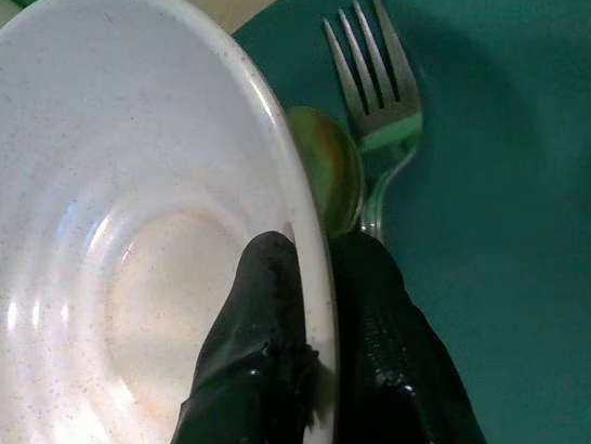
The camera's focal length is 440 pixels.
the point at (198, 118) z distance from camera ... 11.6 centimetres
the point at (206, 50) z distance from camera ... 8.3 centimetres
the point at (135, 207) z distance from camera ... 14.2 centimetres
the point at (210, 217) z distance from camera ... 12.7 centimetres
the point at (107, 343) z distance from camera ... 14.6 centimetres
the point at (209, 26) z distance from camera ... 7.8 centimetres
